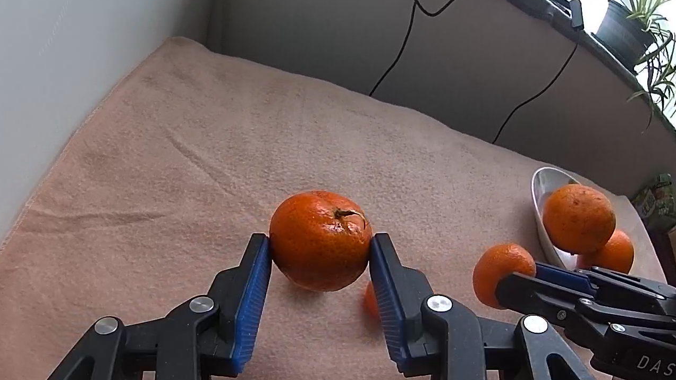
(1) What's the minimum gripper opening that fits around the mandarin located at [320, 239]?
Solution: 3.6cm.
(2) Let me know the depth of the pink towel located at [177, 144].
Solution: 21.6cm.
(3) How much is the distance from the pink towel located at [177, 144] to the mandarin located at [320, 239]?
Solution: 15.3cm.
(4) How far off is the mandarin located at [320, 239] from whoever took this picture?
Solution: 10.7cm.
